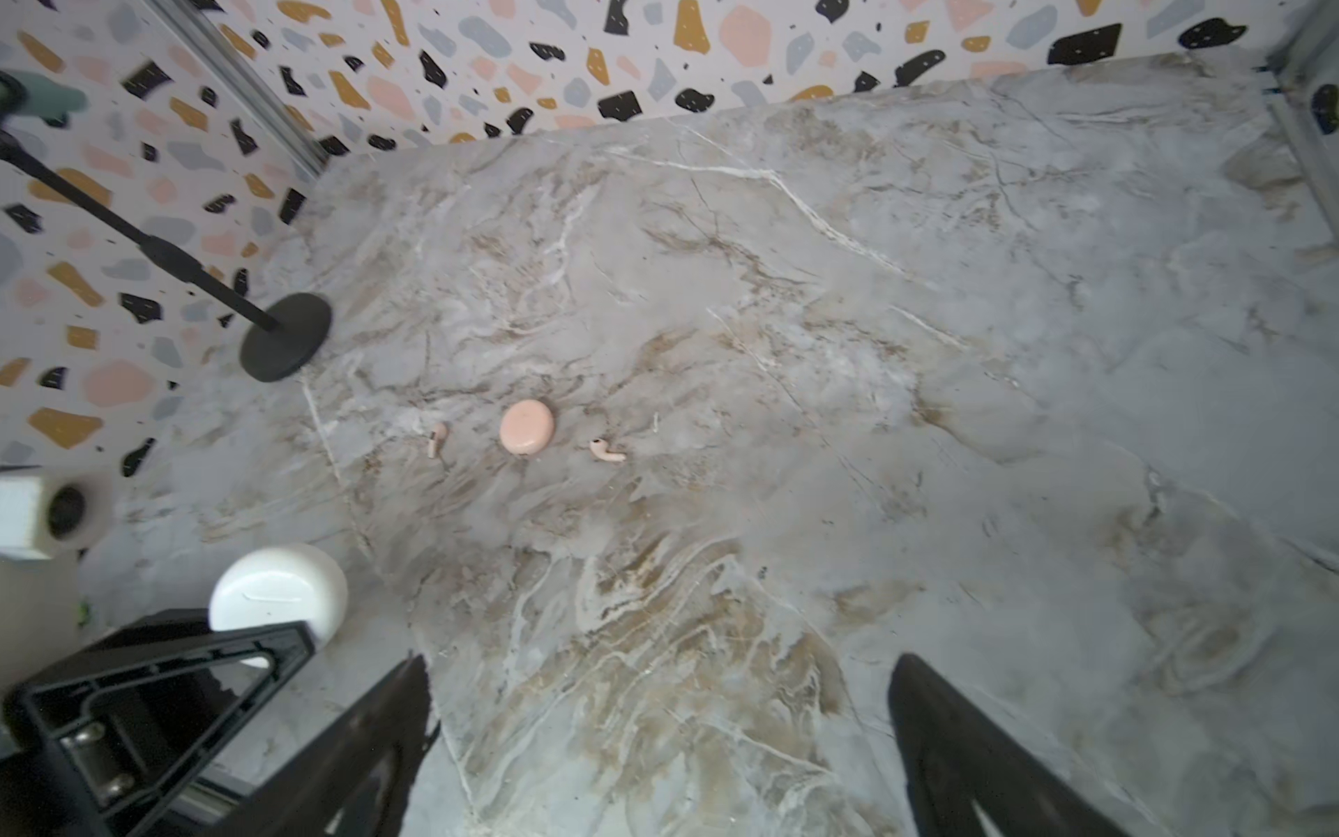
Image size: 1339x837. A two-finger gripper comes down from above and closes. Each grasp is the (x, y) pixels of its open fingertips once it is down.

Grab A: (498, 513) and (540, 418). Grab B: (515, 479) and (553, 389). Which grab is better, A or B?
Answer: B

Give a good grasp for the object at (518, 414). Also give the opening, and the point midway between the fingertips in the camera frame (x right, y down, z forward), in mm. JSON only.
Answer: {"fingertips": [[505, 462], [557, 403]], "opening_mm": 68, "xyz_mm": [-117, 16, 431]}

